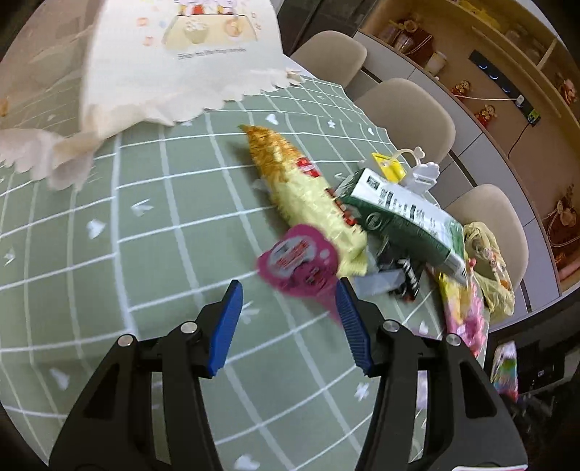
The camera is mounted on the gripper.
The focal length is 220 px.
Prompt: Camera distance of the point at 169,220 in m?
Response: 0.140 metres

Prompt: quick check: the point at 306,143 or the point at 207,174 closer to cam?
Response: The point at 207,174

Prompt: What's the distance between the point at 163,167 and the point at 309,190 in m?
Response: 0.120 metres

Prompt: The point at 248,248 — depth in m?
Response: 0.154 metres

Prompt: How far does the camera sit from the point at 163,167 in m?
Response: 0.157 metres

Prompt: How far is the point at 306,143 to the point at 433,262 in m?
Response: 0.190 metres

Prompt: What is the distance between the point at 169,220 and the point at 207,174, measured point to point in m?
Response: 0.053 metres

